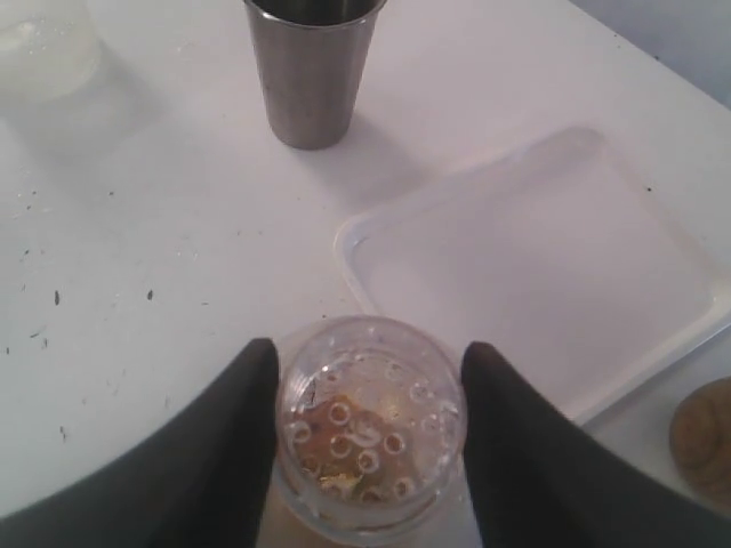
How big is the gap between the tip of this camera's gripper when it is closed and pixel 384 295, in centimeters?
23.0

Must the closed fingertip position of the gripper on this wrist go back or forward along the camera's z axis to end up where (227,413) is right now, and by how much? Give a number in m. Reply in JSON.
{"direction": "back", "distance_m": 0.034}

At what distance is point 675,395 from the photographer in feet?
1.102

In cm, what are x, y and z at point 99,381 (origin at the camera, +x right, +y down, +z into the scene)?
(-14.7, 7.4, 31.5)

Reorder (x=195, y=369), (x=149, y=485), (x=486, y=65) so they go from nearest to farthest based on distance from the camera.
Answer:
(x=149, y=485)
(x=195, y=369)
(x=486, y=65)

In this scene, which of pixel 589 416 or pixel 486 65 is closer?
pixel 589 416

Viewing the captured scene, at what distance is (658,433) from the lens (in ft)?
1.064

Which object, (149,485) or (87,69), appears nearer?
(149,485)

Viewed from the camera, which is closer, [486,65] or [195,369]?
[195,369]

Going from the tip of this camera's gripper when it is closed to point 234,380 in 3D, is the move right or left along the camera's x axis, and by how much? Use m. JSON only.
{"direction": "left", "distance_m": 0.024}

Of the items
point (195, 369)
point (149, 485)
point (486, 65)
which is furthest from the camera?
point (486, 65)

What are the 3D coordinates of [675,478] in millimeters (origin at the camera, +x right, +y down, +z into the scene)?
(172, 127, 314)

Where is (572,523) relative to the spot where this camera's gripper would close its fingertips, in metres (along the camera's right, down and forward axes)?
(0.021, -0.004, -0.059)

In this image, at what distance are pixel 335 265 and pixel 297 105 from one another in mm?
104

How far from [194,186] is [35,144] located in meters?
0.112

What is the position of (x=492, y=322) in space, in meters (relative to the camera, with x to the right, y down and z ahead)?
(0.079, 0.045, 0.347)

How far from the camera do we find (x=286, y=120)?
0.374 meters

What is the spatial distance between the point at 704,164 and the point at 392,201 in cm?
23.5

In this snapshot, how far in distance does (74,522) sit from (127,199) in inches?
13.37

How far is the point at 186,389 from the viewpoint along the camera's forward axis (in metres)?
0.316

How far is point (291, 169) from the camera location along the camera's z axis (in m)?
0.391

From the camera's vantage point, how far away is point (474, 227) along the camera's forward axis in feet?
1.240

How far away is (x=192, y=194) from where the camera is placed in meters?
0.376

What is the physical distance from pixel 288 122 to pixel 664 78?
12.11 inches

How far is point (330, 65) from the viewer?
327 millimetres

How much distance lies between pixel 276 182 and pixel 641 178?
0.851 ft

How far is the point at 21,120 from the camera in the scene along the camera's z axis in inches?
15.50
